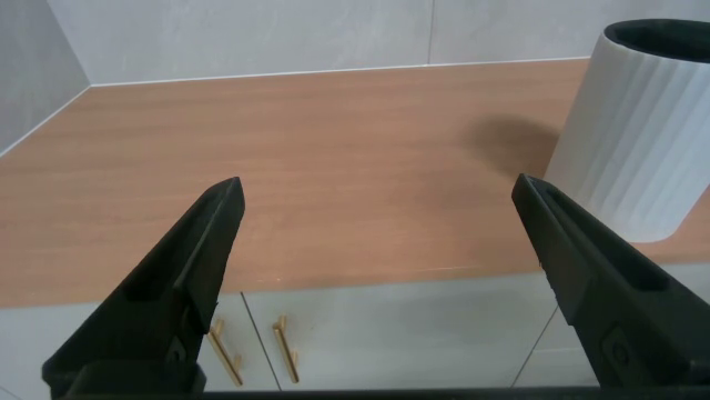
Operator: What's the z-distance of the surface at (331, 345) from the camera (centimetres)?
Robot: 48.5 centimetres
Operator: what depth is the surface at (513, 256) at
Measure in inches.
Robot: 15.7 inches
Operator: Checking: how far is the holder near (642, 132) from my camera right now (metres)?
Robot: 0.337 metres
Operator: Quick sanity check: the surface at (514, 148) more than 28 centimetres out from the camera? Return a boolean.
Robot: True
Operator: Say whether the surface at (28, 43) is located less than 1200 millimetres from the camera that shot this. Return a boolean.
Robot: True
